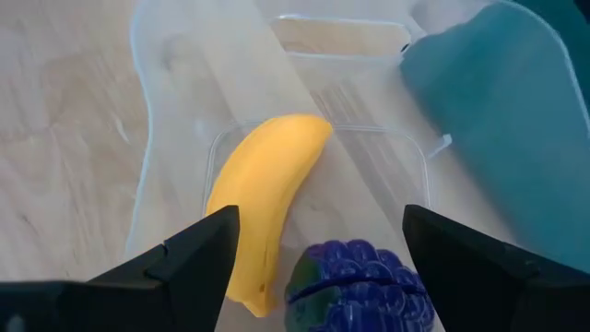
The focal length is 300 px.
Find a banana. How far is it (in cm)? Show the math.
Pixel: (269, 164)
Opposite edges: (227, 296), (286, 115)
Apparent size = sqrt((286 - 227)**2 + (296 - 115)**2) = 190 px
True size ~ 8.0 cm
Distance = focal length * true size / apparent size = 300 * 8.0 / 190 = 12.6 cm
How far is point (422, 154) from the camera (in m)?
0.17
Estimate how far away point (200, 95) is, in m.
0.18
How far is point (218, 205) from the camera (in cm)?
12.2
